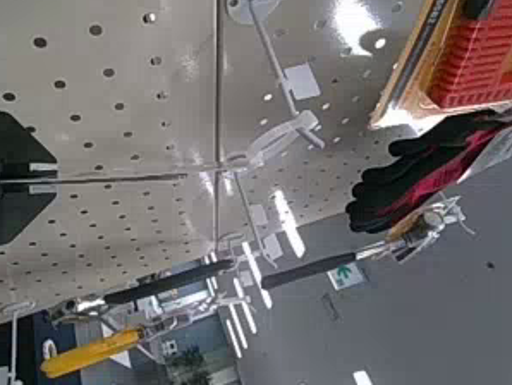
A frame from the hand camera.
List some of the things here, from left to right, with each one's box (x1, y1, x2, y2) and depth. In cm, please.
white metal pegboard hook: [2, 301, 36, 385], 46.6 cm
black handled tool: [103, 260, 234, 306], 30.8 cm
black red work glove: [345, 110, 507, 234], 32.5 cm

